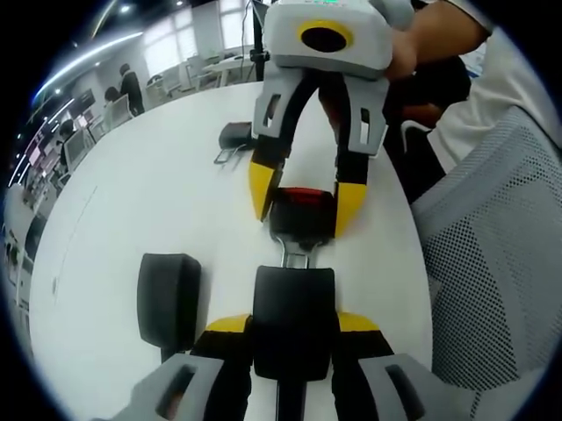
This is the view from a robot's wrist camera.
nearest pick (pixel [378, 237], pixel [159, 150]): Pixel [378, 237]
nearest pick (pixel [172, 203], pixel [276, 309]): Pixel [276, 309]
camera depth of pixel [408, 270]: 13.8 cm
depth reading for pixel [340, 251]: 15.2 cm
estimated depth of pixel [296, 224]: 14.1 cm
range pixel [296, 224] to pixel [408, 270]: 11.0 cm
